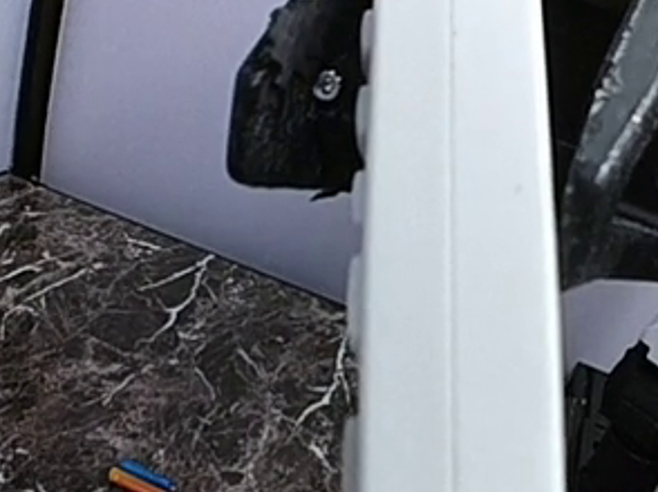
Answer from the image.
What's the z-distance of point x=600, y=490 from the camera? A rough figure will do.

Roughly 567 mm.

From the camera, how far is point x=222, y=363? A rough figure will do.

Roughly 653 mm.

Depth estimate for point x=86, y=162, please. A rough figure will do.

Roughly 956 mm.

